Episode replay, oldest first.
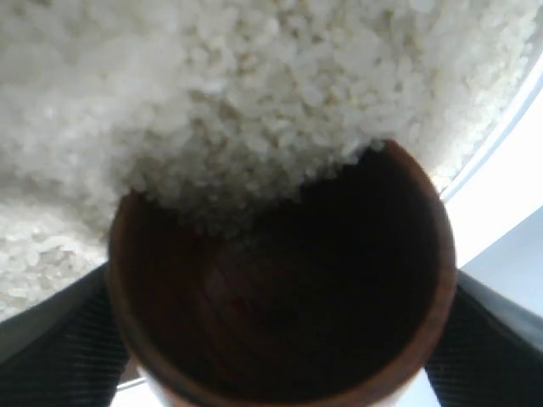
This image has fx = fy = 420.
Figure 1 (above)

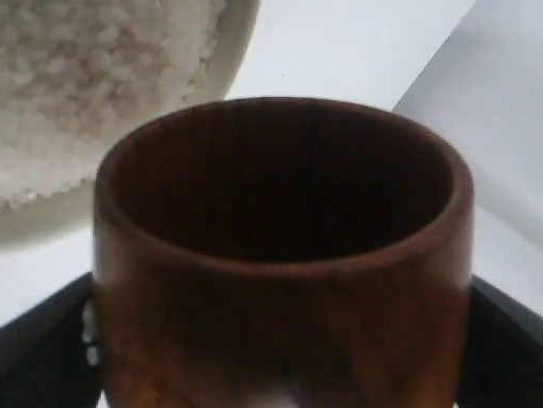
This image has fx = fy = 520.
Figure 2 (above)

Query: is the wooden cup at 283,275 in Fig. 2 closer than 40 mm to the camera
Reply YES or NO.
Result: NO
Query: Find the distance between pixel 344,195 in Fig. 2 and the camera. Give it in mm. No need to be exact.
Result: About 129 mm
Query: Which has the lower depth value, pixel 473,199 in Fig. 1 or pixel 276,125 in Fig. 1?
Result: Pixel 276,125 in Fig. 1
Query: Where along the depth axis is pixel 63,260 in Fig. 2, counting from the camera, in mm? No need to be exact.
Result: About 231 mm
